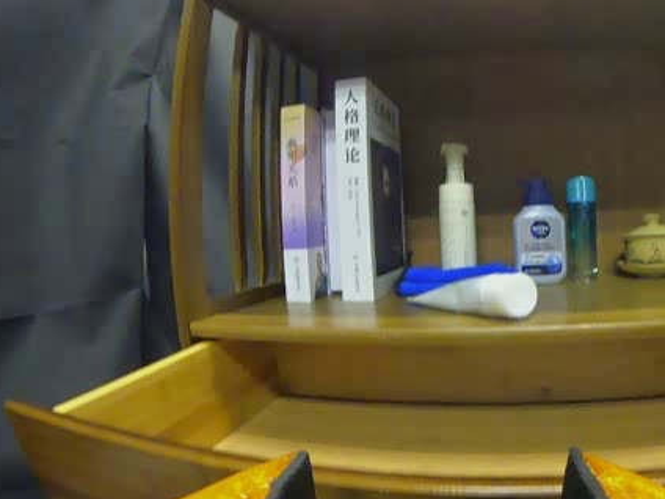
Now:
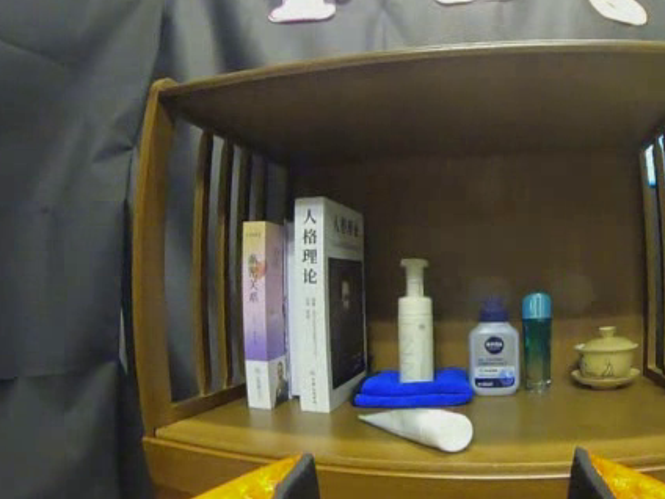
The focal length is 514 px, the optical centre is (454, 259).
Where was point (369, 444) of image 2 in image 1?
[419, 321]
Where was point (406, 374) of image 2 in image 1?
[450, 261]
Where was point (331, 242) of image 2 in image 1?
[372, 124]
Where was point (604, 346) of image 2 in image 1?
[650, 231]
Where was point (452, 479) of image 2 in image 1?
[519, 340]
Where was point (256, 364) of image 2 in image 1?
[295, 253]
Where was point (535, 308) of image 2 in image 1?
[580, 191]
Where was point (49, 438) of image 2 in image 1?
[71, 372]
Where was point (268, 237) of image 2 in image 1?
[307, 122]
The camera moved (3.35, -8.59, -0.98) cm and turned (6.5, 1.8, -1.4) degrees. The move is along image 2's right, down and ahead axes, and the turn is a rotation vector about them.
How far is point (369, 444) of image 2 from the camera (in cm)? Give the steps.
In image 1: (419, 321)
Lens distortion: too large to triangulate
Estimated depth ≈ 43.1 cm
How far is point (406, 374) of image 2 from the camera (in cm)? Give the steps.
In image 1: (450, 261)
Lens distortion: too large to triangulate
Estimated depth ≈ 61.7 cm
